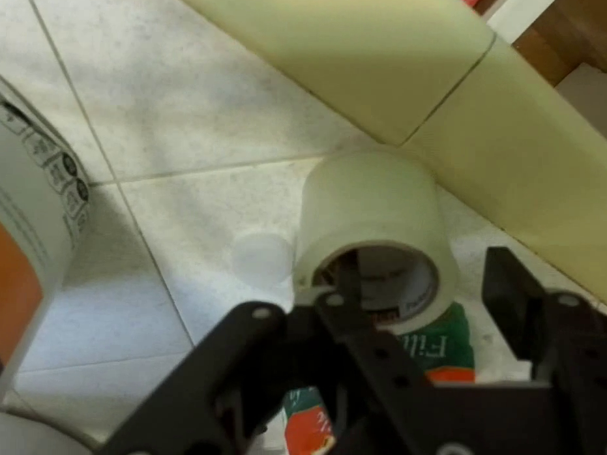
camera to the wide pale translucent roll seen at (371, 192) distance pls
Round it.
0.16 m

Tell me the distance from the viewpoint to the surface at (355, 80). Round it.
0.17 m

Does the surface at (373, 288) lie farther from the camera than the surface at (78, 286)? True or false?
false

The surface at (12, 143) and the surface at (564, 260): how much farther off is the second one? Round it.
0.06 m

Tell me which of the surface at (429, 25) and the surface at (224, 121) sits nearer to the lens.
the surface at (429, 25)

